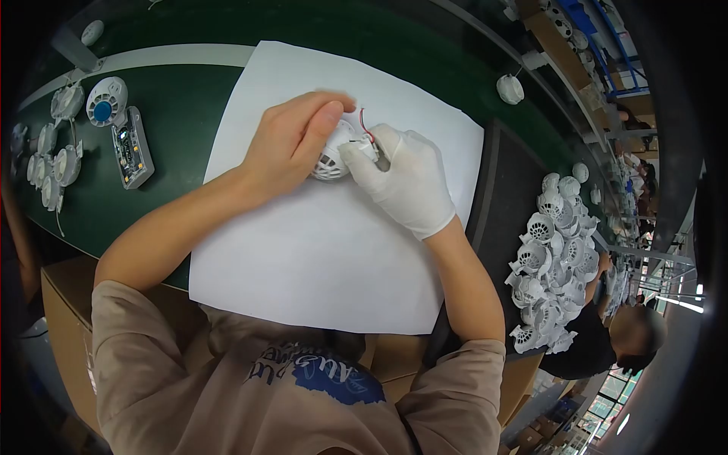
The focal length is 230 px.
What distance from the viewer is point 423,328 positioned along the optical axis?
0.337 meters

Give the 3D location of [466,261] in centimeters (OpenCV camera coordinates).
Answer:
(13.2, 3.5, 25.4)

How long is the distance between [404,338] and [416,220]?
25.2 centimetres

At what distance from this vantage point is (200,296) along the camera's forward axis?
0.786 feet

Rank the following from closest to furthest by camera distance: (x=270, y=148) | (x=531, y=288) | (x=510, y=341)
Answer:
(x=270, y=148) < (x=531, y=288) < (x=510, y=341)

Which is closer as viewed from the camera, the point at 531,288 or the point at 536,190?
the point at 531,288

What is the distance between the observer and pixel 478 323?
0.263 m

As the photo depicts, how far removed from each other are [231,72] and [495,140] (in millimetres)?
400

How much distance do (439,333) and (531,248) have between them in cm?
25.8

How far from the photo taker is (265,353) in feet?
0.902

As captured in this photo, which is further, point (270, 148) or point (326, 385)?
point (326, 385)

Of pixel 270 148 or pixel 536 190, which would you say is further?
pixel 536 190

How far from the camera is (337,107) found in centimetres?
17.2

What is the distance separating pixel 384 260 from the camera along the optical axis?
30.0 cm

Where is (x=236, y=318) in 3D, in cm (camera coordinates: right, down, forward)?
(-23.5, 17.2, 39.9)

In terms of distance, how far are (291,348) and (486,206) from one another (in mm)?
366

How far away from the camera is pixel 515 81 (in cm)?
31.4

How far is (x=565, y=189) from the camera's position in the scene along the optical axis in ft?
1.154

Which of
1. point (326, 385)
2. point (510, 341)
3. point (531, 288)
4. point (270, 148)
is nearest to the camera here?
point (270, 148)

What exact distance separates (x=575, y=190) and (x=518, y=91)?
0.802 ft

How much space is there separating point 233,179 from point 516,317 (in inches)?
20.94

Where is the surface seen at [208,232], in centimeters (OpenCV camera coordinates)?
(-15.4, 0.0, 21.2)

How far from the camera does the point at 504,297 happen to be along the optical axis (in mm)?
368
